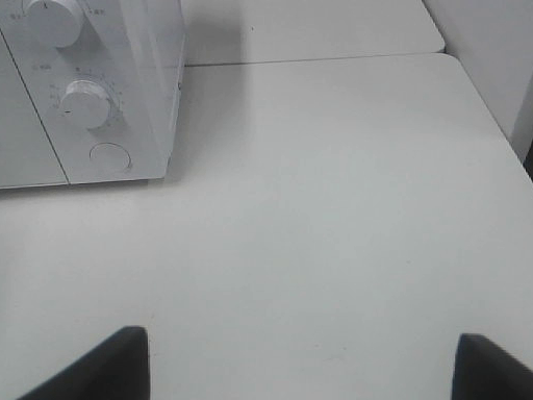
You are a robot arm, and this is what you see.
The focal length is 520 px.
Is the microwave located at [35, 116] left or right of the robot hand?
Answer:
left
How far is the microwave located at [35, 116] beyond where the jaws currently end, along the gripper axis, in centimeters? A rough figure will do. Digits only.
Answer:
35
